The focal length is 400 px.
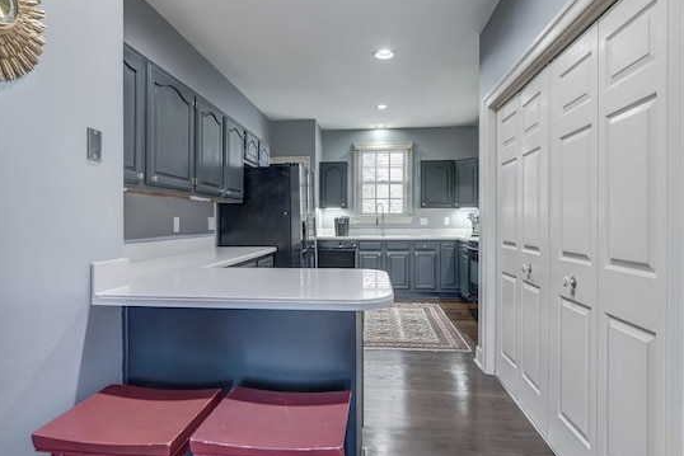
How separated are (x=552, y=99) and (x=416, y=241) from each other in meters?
3.85

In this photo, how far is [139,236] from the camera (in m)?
2.55

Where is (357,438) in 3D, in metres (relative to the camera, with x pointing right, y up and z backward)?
(0.05, -0.74, -1.39)

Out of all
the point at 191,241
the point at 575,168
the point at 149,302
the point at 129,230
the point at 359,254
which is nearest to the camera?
the point at 149,302

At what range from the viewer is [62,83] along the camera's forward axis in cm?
115

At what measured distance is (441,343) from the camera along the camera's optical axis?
3.53 meters

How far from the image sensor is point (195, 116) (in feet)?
8.67

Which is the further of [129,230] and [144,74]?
[129,230]

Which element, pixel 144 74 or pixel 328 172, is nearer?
pixel 144 74

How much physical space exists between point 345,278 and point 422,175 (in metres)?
4.81

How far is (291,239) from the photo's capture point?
3.81 m

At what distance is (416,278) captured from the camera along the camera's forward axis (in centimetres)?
563

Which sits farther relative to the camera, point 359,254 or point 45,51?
point 359,254

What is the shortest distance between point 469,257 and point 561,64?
11.0ft

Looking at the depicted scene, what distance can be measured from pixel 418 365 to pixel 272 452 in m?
2.25

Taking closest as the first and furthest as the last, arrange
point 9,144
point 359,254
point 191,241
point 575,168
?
1. point 9,144
2. point 575,168
3. point 191,241
4. point 359,254

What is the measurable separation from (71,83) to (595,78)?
183 centimetres

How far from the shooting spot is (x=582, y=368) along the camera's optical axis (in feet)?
5.44

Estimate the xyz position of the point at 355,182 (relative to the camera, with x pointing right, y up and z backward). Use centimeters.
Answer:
(20, 73, -628)

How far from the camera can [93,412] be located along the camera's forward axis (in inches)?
41.9

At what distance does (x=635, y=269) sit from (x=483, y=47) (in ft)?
7.25

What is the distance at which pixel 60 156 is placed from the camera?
114 centimetres

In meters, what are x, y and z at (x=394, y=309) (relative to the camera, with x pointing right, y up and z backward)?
(0.63, -0.99, -4.86)
